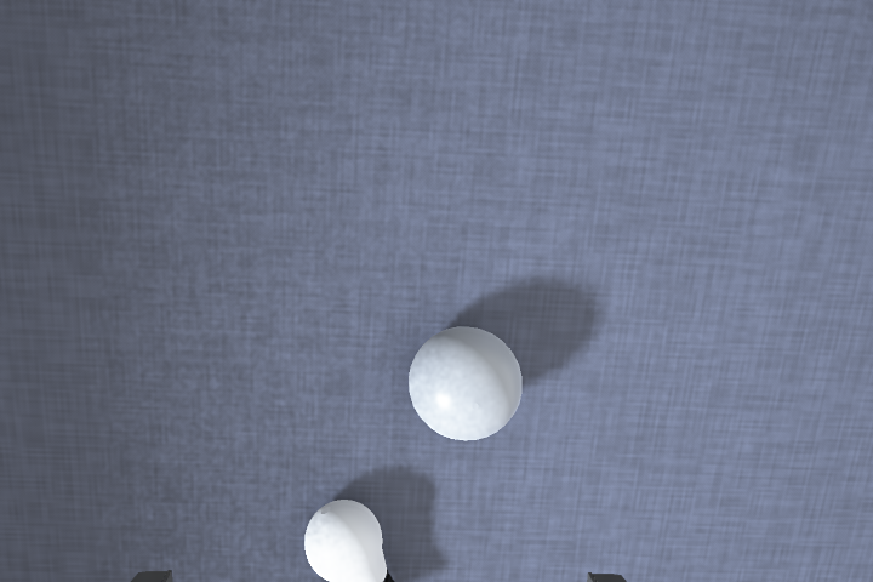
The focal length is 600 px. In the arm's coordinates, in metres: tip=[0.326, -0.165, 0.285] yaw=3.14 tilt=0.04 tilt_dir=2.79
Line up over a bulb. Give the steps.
Bulb: at (346, 543)
Going straight down, the gripper lands at: (368, 322)
Offset right in the picture ≈ -0.012 m
Offset up in the picture ≈ -0.107 m
Picture right, in the arm's axes = (cos(yaw), sin(yaw)) = (cos(3.14), sin(3.14)) = (-1.000, 0.002)
Picture up, in the arm's axes = (-sin(yaw), cos(yaw)) = (-0.002, -1.000)
Move = offset right × picture right + offset up × picture up = -0.012 × (-1.000, 0.002) + (-0.107) × (-0.002, -1.000) = (0.012, 0.107) m
New position = tip + move = (0.326, -0.165) + (0.012, 0.107) = (0.338, -0.058) m
Length of the move = √(0.012² + 0.107²) = 0.108 m
Lined up already (within 0.02 m)? 0.108 ≥ 0.02, so no
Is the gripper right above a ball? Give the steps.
Ball: at (464, 383)
Going straight down, the gripper lands at: (368, 322)
Offset right in the picture ≈ 0.044 m
Offset up in the picture ≈ -0.013 m
Picture right, in the arm's axes = (cos(yaw), sin(yaw)) = (cos(3.14), sin(3.14)) = (-1.000, 0.002)
Picture up, in the arm's axes = (-sin(yaw), cos(yaw)) = (-0.002, -1.000)
Move = offset right × picture right + offset up × picture up = 0.044 × (-1.000, 0.002) + (-0.013) × (-0.002, -1.000) = (-0.044, 0.013) m
New position = tip + move = (0.326, -0.165) + (-0.044, 0.013) = (0.282, -0.152) m
Length of the move = √((-0.044)² + 0.013²) = 0.046 m
Lined up (within 0.02 m)? 0.046 ≥ 0.02, so no
